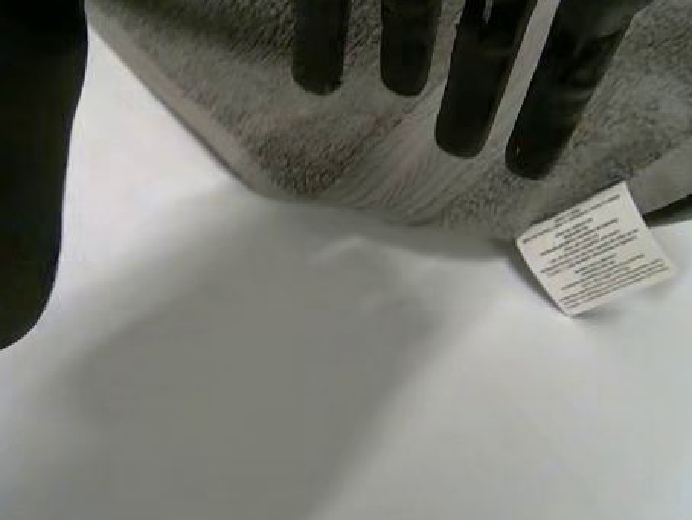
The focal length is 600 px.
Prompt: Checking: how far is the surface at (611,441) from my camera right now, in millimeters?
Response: 251 millimeters.

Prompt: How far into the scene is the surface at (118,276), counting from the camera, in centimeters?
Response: 23.0 centimeters from the camera.

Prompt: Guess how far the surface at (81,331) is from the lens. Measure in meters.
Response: Somewhere near 0.216 meters.

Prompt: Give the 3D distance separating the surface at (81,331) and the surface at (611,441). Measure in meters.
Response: ~0.215 meters

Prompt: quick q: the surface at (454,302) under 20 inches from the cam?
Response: yes

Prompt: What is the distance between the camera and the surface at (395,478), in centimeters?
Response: It's roughly 21.9 centimeters from the lens.

